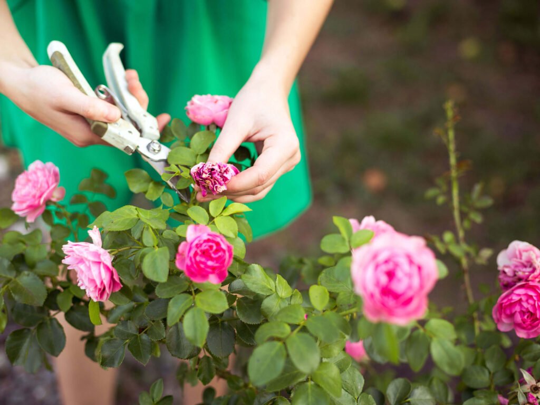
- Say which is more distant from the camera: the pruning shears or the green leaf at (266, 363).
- the pruning shears
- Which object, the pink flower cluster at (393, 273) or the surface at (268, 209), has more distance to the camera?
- the surface at (268, 209)
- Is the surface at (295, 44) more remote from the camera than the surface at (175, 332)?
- yes
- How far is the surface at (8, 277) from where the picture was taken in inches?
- ~27.4 inches
